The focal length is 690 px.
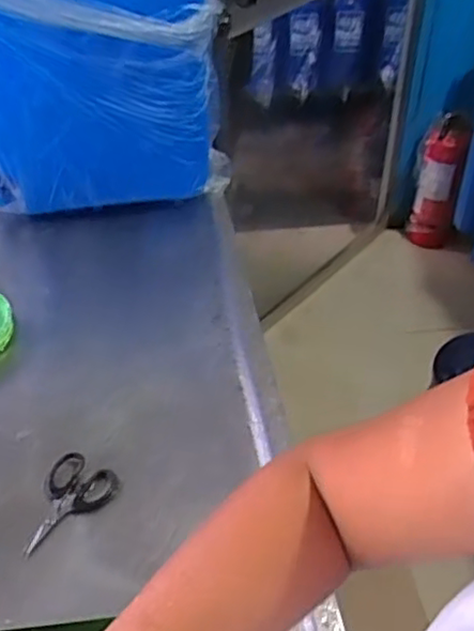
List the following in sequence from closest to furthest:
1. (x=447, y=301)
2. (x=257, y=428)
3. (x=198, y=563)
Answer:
(x=198, y=563)
(x=257, y=428)
(x=447, y=301)

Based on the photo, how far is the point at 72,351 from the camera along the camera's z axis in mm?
837

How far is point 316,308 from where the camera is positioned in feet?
7.212

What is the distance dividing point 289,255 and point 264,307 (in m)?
0.272

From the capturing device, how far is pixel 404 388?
220.0 cm

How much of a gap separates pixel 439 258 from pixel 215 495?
73.29 inches

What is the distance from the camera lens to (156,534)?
634 millimetres

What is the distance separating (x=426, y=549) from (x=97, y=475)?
398 millimetres

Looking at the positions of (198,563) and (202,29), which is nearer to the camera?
(198,563)

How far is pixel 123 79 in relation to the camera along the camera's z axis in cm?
88.3

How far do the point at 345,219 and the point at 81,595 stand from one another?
2.381m

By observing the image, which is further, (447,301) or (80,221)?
(447,301)

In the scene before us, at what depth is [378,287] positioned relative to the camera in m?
2.203

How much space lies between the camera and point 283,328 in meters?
2.180

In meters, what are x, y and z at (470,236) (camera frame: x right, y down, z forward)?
(0.810, -0.272, 2.464)

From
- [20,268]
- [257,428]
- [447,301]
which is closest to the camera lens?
[257,428]

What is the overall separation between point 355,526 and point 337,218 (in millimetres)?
2529

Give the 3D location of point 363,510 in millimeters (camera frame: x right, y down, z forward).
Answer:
(68, 105, 372)

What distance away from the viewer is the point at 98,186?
0.991 metres

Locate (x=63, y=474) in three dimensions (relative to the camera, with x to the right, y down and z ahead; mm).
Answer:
(-172, 158, 672)

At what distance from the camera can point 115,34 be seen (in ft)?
2.784

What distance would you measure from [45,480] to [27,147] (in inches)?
19.03

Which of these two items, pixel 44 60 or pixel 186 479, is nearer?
pixel 186 479
